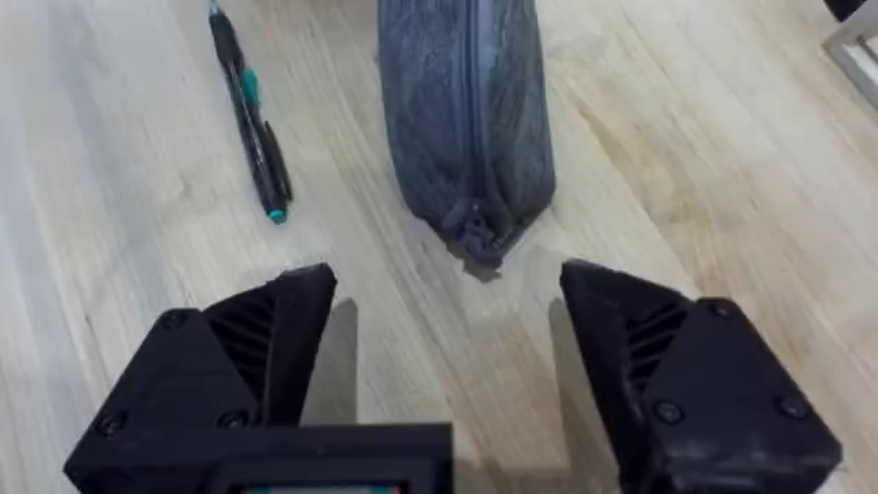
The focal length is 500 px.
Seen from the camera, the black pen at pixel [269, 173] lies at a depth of 259 mm.
